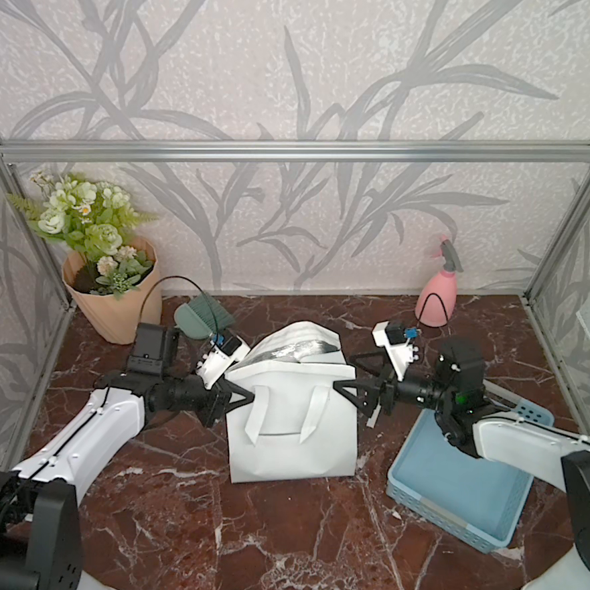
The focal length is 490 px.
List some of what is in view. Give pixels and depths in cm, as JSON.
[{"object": "artificial green white plant", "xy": [110, 264], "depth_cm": 101.2}]
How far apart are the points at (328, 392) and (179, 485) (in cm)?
34.0
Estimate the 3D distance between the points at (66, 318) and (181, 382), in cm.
62.8
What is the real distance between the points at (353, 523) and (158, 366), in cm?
45.4
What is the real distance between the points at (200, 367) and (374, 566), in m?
0.446
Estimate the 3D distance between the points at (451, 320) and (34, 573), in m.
1.008
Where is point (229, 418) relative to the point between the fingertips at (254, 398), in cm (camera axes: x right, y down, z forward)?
-4.2, 3.3, -0.6
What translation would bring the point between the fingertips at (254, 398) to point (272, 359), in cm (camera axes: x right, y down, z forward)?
3.2, -6.7, 0.1
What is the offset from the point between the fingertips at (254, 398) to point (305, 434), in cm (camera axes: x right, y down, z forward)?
8.7, 5.9, -0.8
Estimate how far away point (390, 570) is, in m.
0.823
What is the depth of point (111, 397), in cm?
60.8
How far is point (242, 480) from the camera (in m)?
0.920
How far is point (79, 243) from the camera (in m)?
0.930
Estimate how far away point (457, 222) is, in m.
1.129
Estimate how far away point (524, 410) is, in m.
0.946
